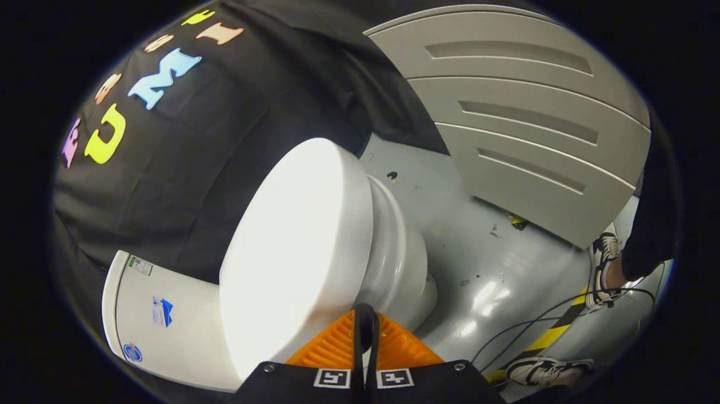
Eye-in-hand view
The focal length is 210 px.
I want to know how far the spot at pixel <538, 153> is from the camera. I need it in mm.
About 215 mm
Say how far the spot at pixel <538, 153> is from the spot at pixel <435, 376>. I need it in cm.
About 31.6 cm
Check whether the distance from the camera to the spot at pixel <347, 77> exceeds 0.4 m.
Yep
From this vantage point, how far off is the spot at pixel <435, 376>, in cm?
About 5.2 cm
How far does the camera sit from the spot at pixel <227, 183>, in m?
About 0.807 m
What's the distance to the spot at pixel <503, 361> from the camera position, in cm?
About 23.8 cm
